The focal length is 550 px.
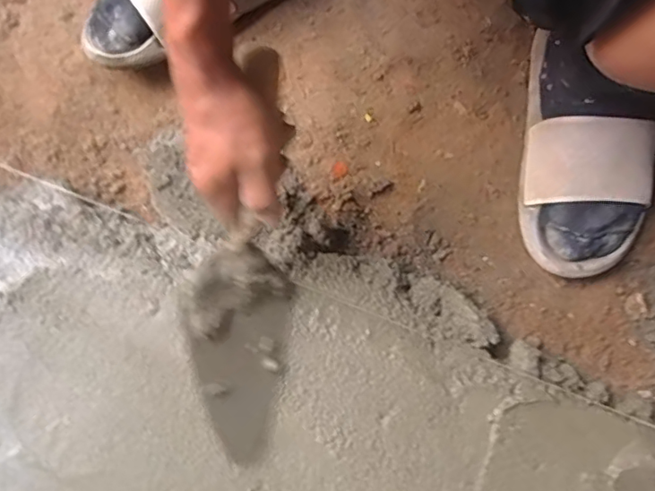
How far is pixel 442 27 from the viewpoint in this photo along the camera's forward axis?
562mm

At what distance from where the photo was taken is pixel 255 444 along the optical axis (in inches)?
16.39

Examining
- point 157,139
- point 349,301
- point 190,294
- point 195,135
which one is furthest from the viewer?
point 157,139

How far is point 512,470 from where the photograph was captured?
16.64 inches

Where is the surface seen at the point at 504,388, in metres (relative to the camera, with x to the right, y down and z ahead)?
(0.143, 0.116, 0.440)

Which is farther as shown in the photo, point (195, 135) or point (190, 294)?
point (190, 294)

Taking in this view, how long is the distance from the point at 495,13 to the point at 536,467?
435mm

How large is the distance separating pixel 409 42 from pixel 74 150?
0.350 meters

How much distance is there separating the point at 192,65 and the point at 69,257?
0.735 feet

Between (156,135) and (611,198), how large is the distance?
41.9 cm

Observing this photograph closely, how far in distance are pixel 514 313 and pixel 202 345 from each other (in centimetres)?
26.9

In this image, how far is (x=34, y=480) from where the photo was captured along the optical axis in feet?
1.367

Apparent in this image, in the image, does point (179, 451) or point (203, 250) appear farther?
point (203, 250)

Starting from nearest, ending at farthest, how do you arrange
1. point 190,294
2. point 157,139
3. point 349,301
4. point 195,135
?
point 195,135 → point 190,294 → point 349,301 → point 157,139

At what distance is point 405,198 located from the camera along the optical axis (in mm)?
513

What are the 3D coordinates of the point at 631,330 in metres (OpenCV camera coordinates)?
(0.269, 0.075, 0.482)

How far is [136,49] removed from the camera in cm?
50.3

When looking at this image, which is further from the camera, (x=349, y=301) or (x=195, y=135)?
(x=349, y=301)

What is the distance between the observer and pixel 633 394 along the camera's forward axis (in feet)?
1.521

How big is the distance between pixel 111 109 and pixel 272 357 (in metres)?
0.304

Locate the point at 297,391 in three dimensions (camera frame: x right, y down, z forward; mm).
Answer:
(-24, 118, 439)

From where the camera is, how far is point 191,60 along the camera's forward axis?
33.2cm

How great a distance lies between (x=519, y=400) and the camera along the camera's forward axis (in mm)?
434
